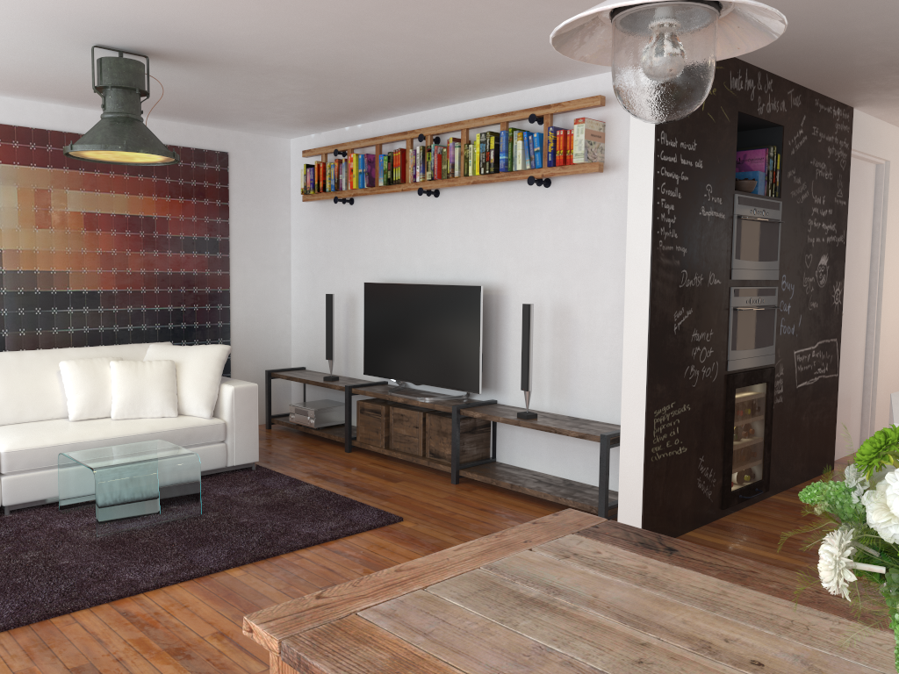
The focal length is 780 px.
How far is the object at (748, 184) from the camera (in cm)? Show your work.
Opposite edges: (735, 182), (766, 182)
Actual size ~ 18.1 cm
Size in pixels = 766 - 735 = 31 px
Depth = focal length * actual size / size in pixels = 780 * 18.1 / 31 = 455.4 cm
